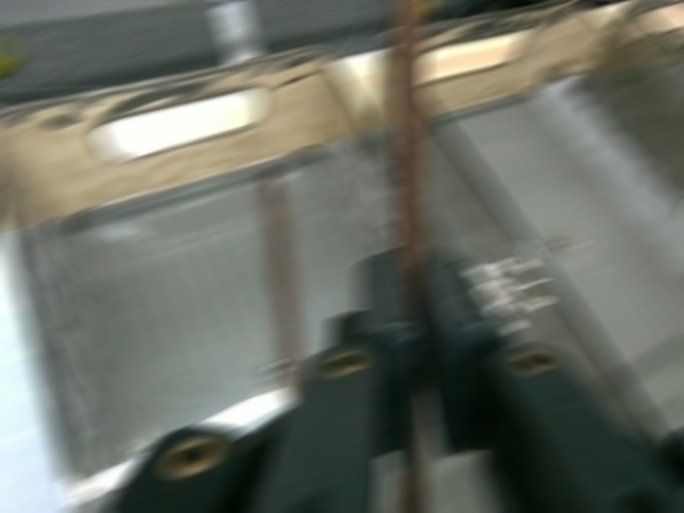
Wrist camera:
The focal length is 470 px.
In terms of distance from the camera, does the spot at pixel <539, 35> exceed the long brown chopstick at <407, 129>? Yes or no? Yes
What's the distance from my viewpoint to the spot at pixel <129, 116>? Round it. Approximately 23 centimeters
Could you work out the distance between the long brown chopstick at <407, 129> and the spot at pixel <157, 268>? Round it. Approximately 21 centimeters
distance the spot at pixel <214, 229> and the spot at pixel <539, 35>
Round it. Approximately 25 centimeters
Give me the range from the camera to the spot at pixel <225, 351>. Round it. Approximately 24 centimeters
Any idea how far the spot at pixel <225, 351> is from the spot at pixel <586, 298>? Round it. Approximately 21 centimeters
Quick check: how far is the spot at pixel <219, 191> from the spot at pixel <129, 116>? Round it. Approximately 7 centimeters
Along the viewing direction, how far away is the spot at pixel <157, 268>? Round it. Approximately 26 centimeters
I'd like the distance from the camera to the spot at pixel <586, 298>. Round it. Approximately 27 centimeters
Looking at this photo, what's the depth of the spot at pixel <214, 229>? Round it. Approximately 27 centimeters
